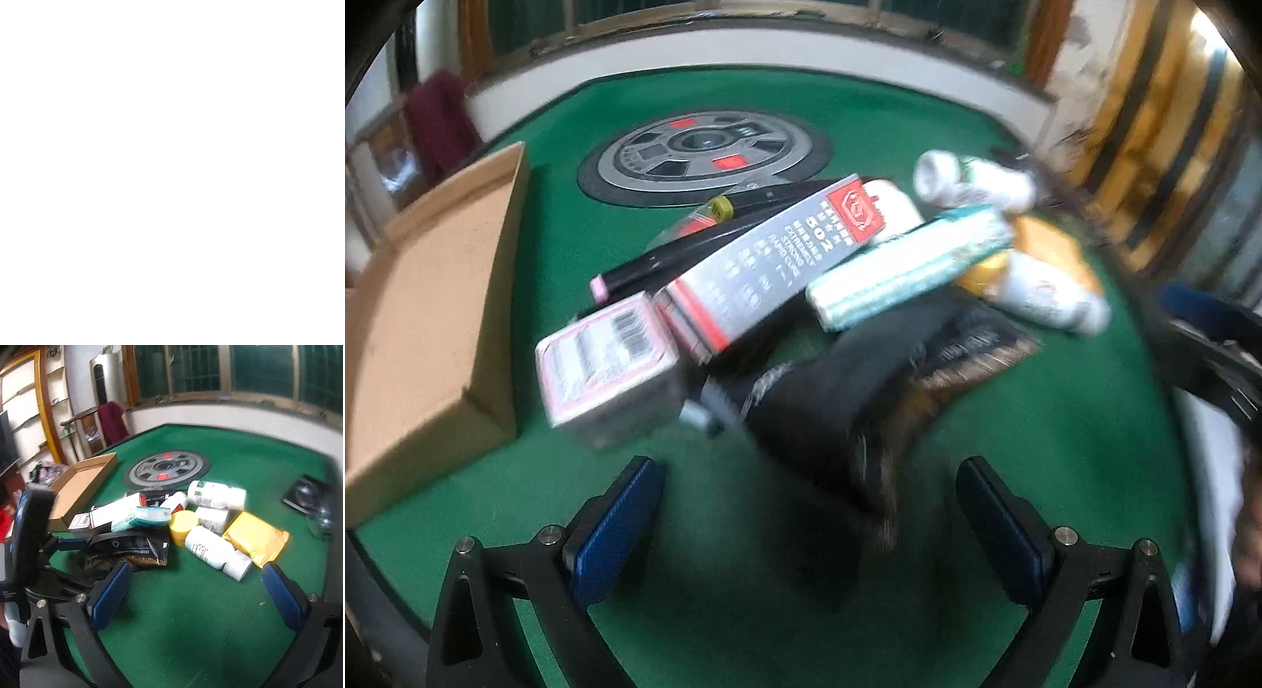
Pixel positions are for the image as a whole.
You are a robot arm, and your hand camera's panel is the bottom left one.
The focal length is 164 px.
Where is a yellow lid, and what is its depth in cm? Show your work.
Location: (183, 524)
Endpoints: (171, 540), (191, 510)
Size in the image = sqrt((191 - 171)^2 + (540 - 510)^2) = 36 px
Physical size ≈ 4.4 cm
Depth = focal length * physical size / size in the image = 164 * 4.4 / 36 = 20.0 cm
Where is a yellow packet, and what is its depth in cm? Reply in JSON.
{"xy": [257, 539], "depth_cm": 17.2}
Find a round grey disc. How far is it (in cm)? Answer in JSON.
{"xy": [167, 471], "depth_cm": 38.1}
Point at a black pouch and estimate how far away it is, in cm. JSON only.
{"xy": [133, 547], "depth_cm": 17.5}
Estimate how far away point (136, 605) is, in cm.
15.4
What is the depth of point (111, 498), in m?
0.320
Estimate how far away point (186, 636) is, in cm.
12.7
